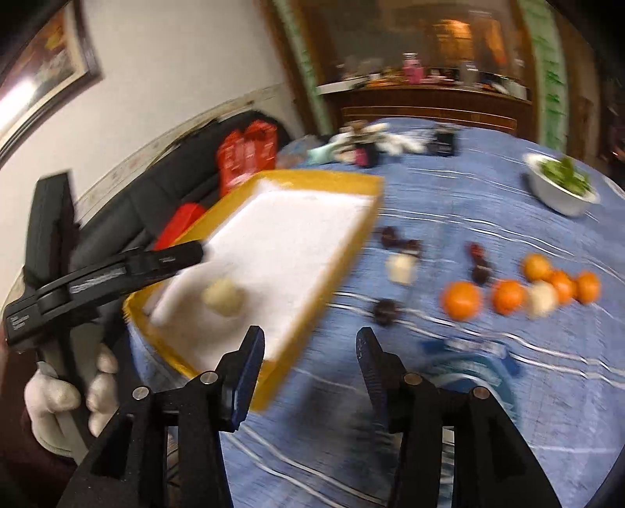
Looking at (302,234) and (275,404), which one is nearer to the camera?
(275,404)

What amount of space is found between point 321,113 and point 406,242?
164.5 centimetres

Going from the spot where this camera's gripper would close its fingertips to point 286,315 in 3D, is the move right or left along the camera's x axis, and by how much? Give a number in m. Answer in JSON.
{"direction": "left", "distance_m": 0.023}

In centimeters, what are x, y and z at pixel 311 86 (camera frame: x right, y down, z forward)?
(1.5, -128.3, 131.4)

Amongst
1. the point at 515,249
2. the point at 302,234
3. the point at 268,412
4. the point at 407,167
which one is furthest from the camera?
the point at 407,167

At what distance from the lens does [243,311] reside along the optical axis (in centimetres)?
24.6

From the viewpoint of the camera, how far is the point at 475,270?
188mm

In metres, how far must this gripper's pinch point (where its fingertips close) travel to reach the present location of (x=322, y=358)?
0.07

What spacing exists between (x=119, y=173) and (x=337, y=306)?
1346mm

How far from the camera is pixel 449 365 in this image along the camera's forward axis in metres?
0.15

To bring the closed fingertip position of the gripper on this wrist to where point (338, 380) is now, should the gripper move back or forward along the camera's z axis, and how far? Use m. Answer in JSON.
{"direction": "forward", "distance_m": 0.042}

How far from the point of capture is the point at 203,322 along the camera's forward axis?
0.808ft

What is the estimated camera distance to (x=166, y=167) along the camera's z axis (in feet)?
3.20

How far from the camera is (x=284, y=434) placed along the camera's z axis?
0.484 feet

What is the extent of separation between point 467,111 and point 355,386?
1.23 m

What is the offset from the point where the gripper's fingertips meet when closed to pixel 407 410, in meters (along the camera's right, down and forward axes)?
(0.030, 0.008, -0.067)

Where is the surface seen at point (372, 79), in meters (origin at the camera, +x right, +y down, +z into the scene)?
(0.353, -1.068, 0.992)

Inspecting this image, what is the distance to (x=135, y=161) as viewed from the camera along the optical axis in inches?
37.25

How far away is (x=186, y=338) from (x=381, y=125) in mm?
489

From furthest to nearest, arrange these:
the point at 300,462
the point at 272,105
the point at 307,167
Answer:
the point at 272,105 > the point at 307,167 > the point at 300,462

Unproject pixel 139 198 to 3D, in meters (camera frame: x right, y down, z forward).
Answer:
(-0.793, -0.336, 0.880)

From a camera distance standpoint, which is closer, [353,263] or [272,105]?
[353,263]

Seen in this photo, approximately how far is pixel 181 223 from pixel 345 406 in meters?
0.86

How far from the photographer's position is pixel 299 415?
0.16 m

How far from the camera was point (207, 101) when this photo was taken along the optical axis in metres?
1.12

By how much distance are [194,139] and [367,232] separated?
4.186ft
